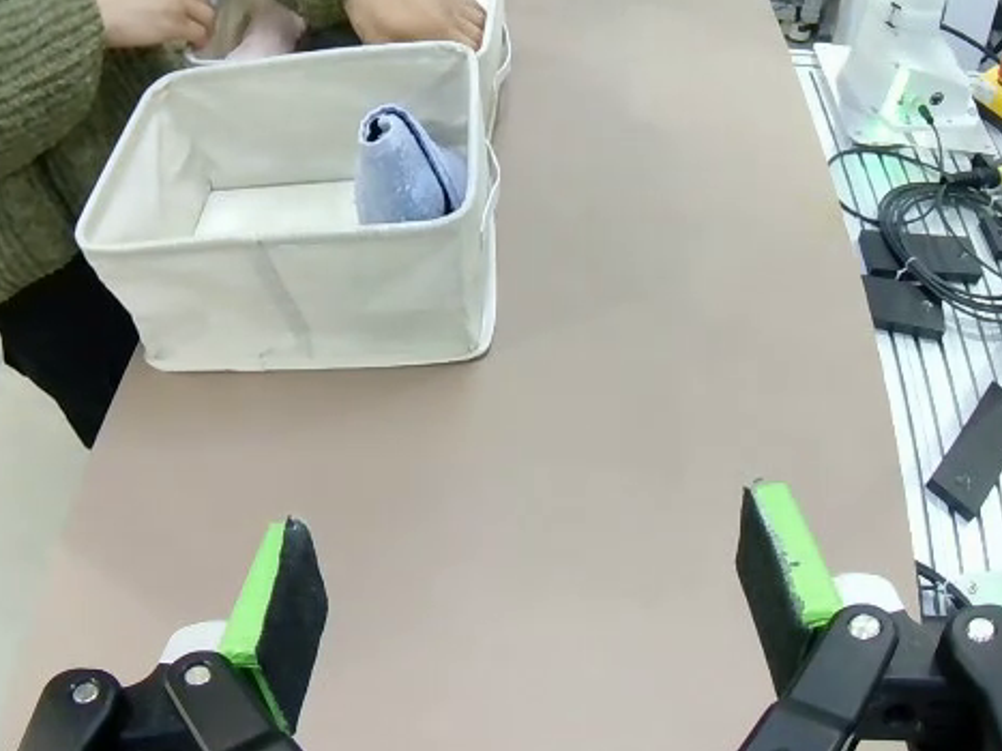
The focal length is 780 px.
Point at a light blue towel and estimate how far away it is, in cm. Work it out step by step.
Position in the image: (413, 179)
Endpoints: (410, 116), (410, 219)
Size in pixels = 219 − 116 = 103 px
Physical size ≈ 6.6 cm
Distance = focal length × physical size / size in pixels = 780 × 6.6 / 103 = 50.0 cm
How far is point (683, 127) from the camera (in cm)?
73.1
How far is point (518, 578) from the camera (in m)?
0.47
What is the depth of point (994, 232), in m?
0.78
